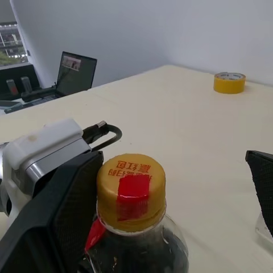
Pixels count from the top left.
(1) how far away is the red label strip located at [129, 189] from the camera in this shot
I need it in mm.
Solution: 85 mm
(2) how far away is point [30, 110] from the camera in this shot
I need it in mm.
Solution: 678 mm
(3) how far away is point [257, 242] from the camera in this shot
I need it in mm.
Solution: 245 mm
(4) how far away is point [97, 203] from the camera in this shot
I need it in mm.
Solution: 90 mm
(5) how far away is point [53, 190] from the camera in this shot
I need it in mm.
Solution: 68 mm
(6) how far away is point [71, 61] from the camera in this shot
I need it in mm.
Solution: 1117 mm
